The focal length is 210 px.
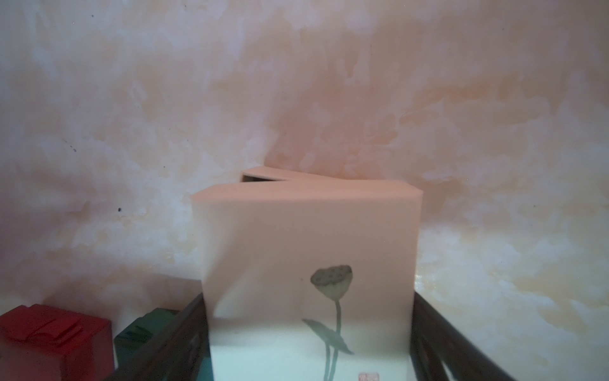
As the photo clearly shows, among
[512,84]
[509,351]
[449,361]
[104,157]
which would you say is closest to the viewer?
[449,361]

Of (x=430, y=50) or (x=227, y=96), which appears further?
(x=227, y=96)

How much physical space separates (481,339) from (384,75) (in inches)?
6.61

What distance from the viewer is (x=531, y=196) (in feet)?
0.400

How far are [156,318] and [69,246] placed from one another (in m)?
0.107

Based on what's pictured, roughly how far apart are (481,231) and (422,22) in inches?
4.66

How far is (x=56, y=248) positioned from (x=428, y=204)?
296 mm

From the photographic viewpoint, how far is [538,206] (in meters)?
0.122

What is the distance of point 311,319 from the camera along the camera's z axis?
7.8 centimetres

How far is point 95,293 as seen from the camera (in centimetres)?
18.3

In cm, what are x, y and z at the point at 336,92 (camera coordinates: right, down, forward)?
(1.9, -5.2, 13.0)

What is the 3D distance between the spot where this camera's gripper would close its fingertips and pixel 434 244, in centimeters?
9.0

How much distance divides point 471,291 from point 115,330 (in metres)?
0.280

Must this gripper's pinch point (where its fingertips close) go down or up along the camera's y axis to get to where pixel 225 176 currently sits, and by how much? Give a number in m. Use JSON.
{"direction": "up", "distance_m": 0.056}

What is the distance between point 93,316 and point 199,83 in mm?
203

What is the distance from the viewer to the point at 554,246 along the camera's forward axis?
124 millimetres

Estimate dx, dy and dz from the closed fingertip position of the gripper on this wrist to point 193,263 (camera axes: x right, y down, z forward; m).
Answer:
(-0.086, 0.006, 0.068)

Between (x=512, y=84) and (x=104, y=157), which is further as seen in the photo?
(x=104, y=157)

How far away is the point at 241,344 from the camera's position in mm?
80

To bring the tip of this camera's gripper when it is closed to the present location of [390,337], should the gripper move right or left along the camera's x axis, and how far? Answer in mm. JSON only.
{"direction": "right", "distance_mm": 31}

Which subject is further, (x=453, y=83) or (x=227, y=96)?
(x=227, y=96)

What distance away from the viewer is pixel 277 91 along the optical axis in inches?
5.32

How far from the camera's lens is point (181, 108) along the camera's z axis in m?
0.147

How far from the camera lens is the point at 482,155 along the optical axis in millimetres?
123

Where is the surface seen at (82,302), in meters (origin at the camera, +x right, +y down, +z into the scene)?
(-0.195, 0.097, 0.186)

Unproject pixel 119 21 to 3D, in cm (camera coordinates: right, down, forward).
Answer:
(-12.7, -10.3, 14.4)

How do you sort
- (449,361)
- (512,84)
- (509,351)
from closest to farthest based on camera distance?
(449,361) → (512,84) → (509,351)
